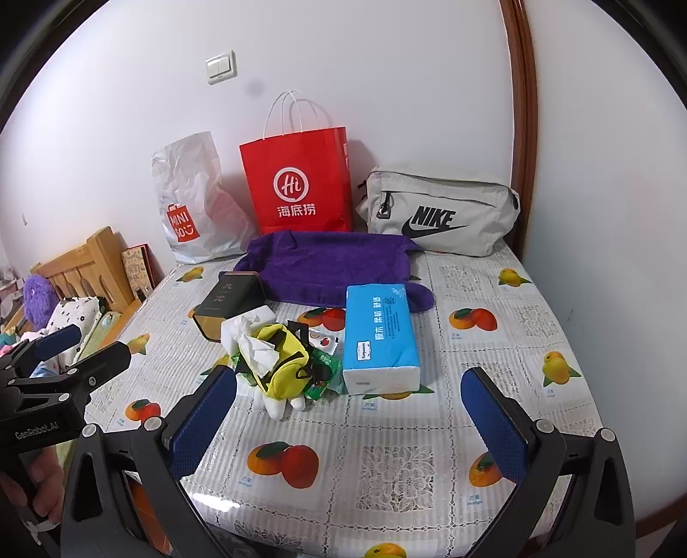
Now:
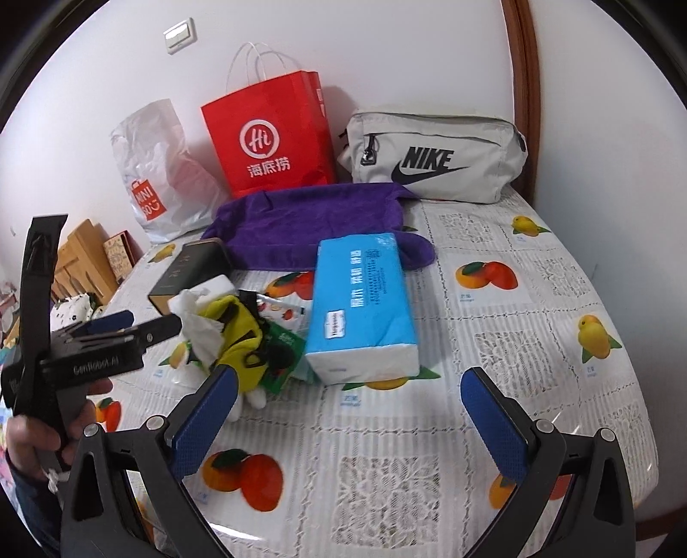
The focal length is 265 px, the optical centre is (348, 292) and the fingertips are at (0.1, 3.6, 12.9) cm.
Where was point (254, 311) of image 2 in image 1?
[303, 337]
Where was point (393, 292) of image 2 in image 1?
[404, 330]
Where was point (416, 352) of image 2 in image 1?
[419, 373]
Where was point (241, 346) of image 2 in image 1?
[293, 362]
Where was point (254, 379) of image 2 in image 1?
[300, 388]
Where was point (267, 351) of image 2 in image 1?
[312, 367]
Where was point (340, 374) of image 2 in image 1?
[364, 387]
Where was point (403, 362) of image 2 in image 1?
[409, 379]
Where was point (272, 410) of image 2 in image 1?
[310, 412]
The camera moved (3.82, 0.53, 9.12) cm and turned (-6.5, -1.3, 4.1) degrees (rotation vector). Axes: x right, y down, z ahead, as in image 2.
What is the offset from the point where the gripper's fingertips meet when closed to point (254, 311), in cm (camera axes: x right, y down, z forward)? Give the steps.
Same point in image 1: (303, 337)
Lens distortion: small
Without the rotation = (303, 337) rotated by (6.5, 1.3, -4.1) degrees = (312, 309)
Disparity in x = 312 - 254 = 58 px
Pixels from centre = 312 - 348 = -36 px
Depth = (focal length * move right - pixels from centre * move ahead) / disparity = (265 * 3.82 - (-36) * 9.12) / 58 = (1012.3 - (-328.32)) / 58 = 1340.62 / 58 = 23.1 cm
Right of the camera: about -8.6 cm
Down from the camera: about 1.7 cm
Offset = (right, down, depth) - fingertips = (-8.6, 1.7, 23.1) - (0.1, 3.6, 12.9) = (-8.7, -1.9, 10.2) cm
If I closed now, would that point be between the fingertips? no
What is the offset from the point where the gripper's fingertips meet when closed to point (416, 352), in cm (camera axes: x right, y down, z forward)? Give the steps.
Same point in image 1: (419, 373)
Lens distortion: too large to triangulate
Depth: about 19.9 cm
Right of the camera: about 5.3 cm
Down from the camera: about 4.7 cm
Offset = (right, down, depth) - fingertips = (5.3, 4.7, 19.9) - (0.1, 3.6, 12.9) = (5.2, 1.1, 7.0) cm
If I closed now, would that point be between the fingertips? no
